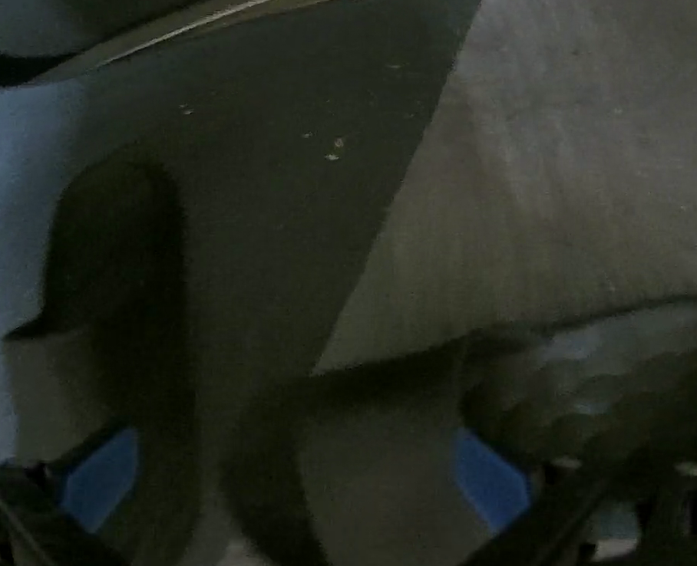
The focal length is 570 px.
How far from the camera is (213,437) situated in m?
0.29

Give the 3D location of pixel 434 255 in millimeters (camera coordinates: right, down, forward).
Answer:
(44, -14, 293)

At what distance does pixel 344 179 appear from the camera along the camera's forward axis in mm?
323

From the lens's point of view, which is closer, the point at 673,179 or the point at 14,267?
the point at 673,179

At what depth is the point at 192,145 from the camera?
0.36 metres

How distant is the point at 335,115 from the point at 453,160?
80 millimetres

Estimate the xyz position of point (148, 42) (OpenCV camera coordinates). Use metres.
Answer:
(-0.158, -0.196, 0.417)

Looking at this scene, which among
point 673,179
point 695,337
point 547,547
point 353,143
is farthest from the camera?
point 353,143

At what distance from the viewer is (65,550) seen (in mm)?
66

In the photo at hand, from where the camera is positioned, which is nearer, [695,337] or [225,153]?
[695,337]

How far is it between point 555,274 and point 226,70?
259 millimetres

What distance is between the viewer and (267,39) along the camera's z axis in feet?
1.25

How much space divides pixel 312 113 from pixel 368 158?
53 mm

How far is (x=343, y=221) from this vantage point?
1.028 feet

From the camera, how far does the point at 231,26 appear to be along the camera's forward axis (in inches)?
15.62

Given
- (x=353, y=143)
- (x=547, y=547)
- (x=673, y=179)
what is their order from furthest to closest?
1. (x=353, y=143)
2. (x=673, y=179)
3. (x=547, y=547)

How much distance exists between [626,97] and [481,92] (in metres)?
0.09

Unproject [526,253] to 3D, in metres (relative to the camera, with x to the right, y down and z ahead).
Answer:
(0.089, -0.015, 0.280)

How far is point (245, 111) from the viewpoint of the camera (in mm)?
361

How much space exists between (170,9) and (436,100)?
262 mm

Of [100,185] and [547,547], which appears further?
[100,185]

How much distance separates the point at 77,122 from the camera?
408 millimetres
